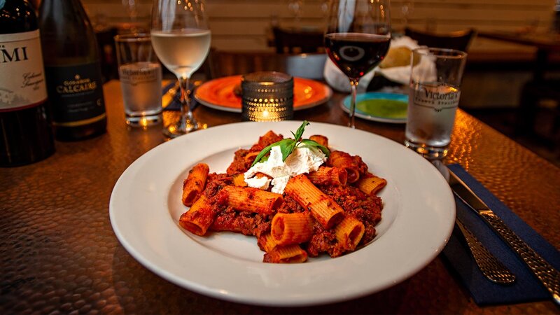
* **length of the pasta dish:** 18.2 cm.
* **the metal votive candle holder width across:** 6.7 cm.
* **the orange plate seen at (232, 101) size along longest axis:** 21.9 cm.
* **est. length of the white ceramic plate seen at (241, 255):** 28.0 cm.
